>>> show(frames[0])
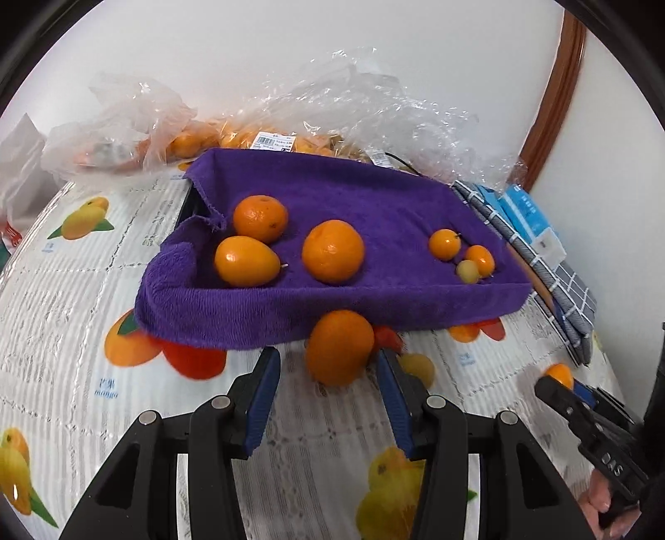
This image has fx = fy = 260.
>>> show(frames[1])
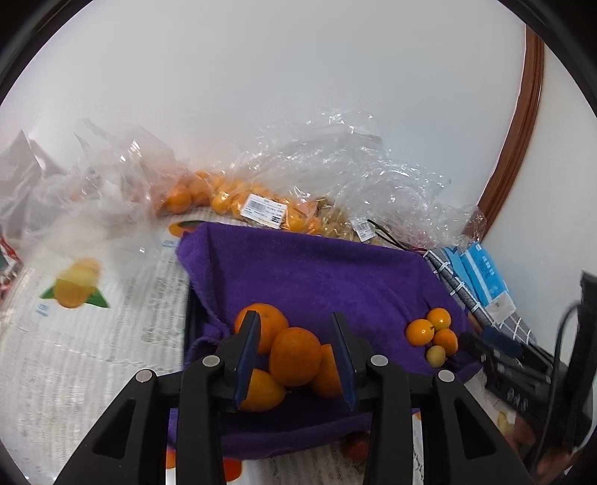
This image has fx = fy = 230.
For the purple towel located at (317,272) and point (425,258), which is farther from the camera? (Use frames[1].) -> Probably point (425,258).
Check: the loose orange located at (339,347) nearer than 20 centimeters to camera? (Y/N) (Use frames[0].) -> Y
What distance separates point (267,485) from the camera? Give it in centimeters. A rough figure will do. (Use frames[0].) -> Around 9 centimeters.
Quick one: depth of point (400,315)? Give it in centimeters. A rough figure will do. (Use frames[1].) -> I'd say 26 centimeters.
